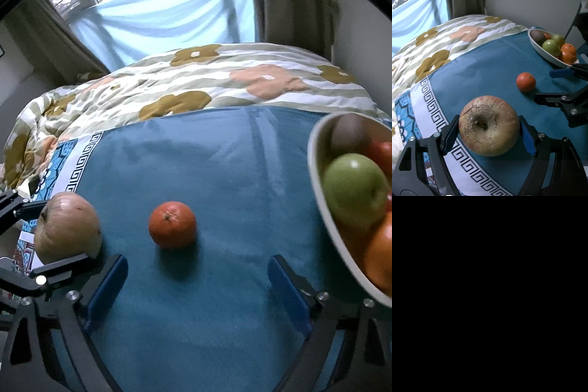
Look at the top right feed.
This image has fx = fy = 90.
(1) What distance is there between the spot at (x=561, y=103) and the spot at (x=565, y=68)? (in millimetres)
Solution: 171 millimetres
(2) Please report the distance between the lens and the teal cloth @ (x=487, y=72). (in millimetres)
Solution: 187 millimetres
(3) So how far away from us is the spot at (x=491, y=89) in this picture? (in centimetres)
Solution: 17.0 centimetres
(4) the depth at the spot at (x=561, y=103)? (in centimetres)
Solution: 8.5 centimetres
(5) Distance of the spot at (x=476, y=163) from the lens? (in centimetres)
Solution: 11.6 centimetres
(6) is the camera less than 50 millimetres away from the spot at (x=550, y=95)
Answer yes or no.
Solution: no
